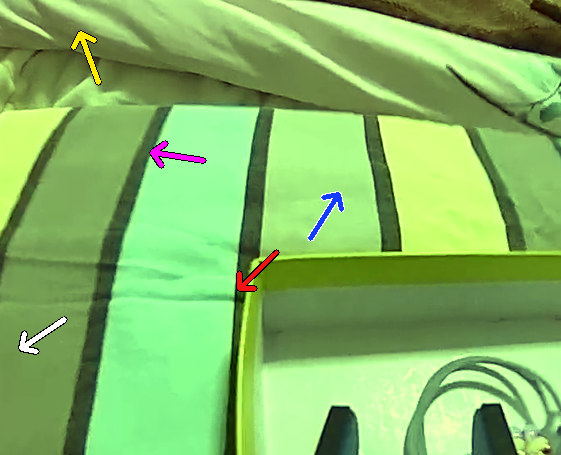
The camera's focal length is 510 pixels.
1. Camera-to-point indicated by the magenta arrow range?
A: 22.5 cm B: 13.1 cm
A: 22.5 cm
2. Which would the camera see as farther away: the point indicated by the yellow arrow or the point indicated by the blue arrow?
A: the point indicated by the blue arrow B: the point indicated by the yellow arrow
B: the point indicated by the yellow arrow
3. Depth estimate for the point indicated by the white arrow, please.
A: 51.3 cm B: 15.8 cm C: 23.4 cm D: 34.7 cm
B: 15.8 cm
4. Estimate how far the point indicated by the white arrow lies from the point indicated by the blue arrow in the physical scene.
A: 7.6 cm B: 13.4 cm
B: 13.4 cm
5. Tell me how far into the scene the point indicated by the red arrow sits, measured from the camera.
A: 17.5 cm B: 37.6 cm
A: 17.5 cm
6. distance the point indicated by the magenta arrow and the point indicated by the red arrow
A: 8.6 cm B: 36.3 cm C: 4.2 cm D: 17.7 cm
A: 8.6 cm
